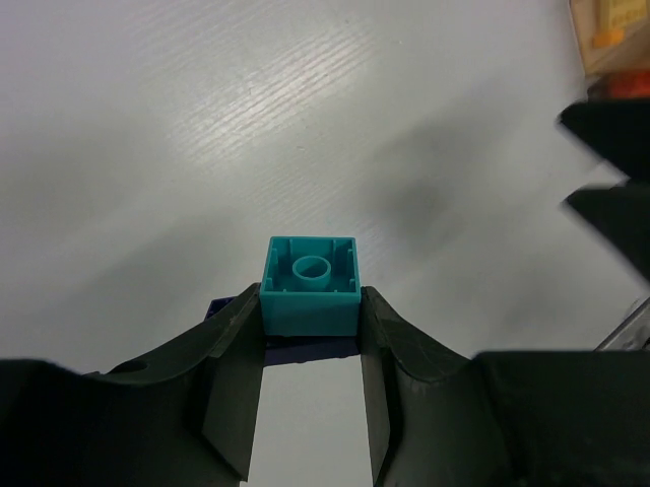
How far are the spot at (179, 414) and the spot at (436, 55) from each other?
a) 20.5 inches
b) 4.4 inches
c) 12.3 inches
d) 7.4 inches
c
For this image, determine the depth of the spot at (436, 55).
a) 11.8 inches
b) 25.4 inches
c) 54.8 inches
a
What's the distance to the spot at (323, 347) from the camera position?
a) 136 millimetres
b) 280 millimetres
a
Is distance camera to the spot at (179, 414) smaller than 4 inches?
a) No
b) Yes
b
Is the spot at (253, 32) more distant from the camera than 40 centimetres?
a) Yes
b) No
b
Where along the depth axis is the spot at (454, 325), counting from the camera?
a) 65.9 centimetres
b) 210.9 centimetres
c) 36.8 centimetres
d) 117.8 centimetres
c
